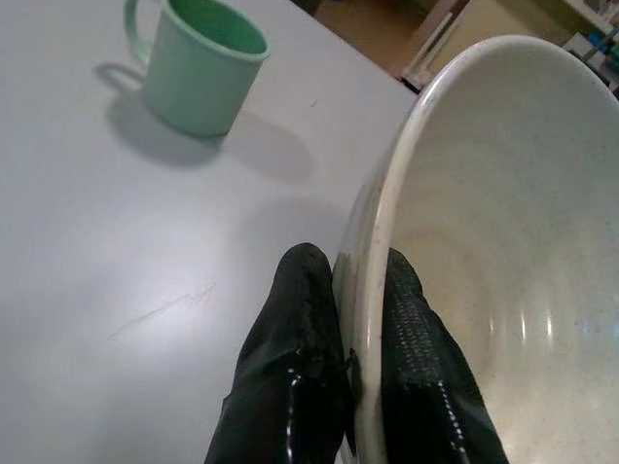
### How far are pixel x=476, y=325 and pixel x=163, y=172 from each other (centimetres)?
approximately 21.7 centimetres

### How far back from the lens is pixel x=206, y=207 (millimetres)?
approximately 270 millimetres

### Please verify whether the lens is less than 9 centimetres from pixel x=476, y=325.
no

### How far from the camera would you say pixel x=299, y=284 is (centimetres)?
approximately 7.1 centimetres

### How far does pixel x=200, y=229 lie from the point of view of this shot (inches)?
approximately 10.1 inches

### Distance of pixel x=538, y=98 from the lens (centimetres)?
approximately 12.4 centimetres

